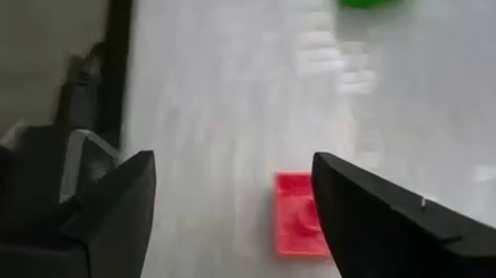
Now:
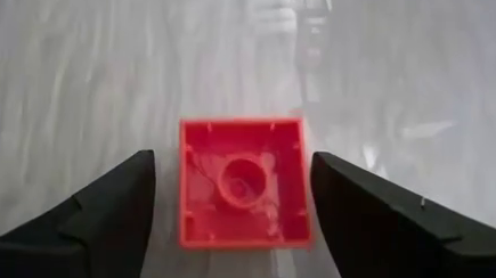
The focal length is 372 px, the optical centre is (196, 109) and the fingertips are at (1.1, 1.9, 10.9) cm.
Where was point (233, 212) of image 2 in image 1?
[308, 234]
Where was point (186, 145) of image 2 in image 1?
[280, 189]
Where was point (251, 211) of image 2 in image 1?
[321, 230]
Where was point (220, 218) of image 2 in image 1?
[301, 237]
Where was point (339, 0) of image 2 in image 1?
[383, 77]
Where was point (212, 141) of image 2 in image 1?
[297, 187]
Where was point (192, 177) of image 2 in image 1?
[283, 211]
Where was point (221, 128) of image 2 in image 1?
[303, 178]
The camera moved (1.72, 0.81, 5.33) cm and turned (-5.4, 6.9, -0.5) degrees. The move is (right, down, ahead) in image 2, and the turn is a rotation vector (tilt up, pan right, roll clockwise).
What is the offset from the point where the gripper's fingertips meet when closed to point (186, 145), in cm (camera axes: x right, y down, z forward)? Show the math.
Match in image 1: (280, 189)
Lens distortion: small
Without the rotation = (280, 189) rotated by (5.4, -6.9, 0.5) degrees = (232, 152)
Shift in x = 232 − 186 = 46 px
Pixels from centre = 232 − 196 = 36 px
Depth = (focal length × move right − pixels from centre × move ahead) ÷ shift = (372 × 1.72 − 36 × 5.33) ÷ 46 = (639.84 − 191.88) ÷ 46 = 447.96 ÷ 46 = 9.7 cm
Right of the camera = (x − centre x) × depth ÷ focal length = (186 − 196) × 9.7 ÷ 372 = -0.3 cm
Down from the camera = (y − centre y) × depth ÷ focal length = (145 − 109) × 9.7 ÷ 372 = 0.9 cm
From the fingertips = (right, down, depth) − fingertips = (-0.3, 0.9, 9.7) − (1.1, 1.9, 10.9) = (-1.4, -1.0, -1.2) cm
If I closed now, would that point be between the fingertips? maybe
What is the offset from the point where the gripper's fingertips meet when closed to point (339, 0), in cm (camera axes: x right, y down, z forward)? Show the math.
Match in image 1: (383, 77)
Lens distortion: small
Without the rotation = (383, 77) rotated by (5.4, -6.9, 0.5) degrees = (332, 45)
Shift in y = 45 − 0 = 45 px
Pixels from centre = 45 − 109 = -64 px
Depth = (focal length × move down − pixels from centre × move ahead) ÷ shift = (372 × 0.81 − (-64) × 5.33) ÷ 45 = (301.32 − (-341.12)) ÷ 45 = 642.44 ÷ 45 = 14.3 cm
Right of the camera = (x − centre x) × depth ÷ focal length = (339 − 196) × 14.3 ÷ 372 = 5.5 cm
Down from the camera = (y − centre y) × depth ÷ focal length = (0 − 109) × 14.3 ÷ 372 = -4.2 cm
From the fingertips = (right, down, depth) − fingertips = (5.5, -4.2, 14.3) − (1.1, 1.9, 10.9) = (4.4, -6.1, 3.4) cm
If I closed now, would that point be between the fingertips? no
